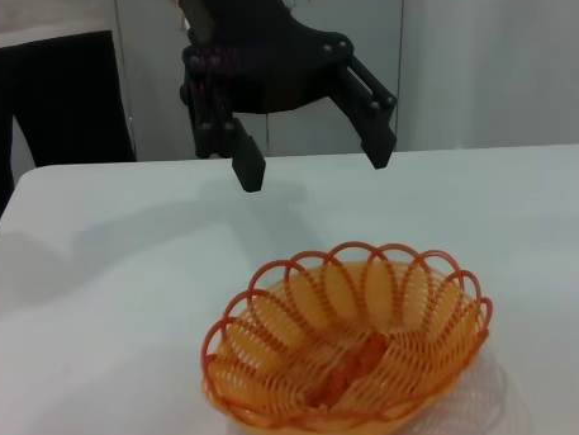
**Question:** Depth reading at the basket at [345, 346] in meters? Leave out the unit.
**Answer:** 0.490

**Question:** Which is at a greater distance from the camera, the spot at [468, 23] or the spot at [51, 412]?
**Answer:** spot at [468, 23]

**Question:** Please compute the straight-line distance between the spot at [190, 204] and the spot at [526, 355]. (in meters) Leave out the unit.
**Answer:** 0.333

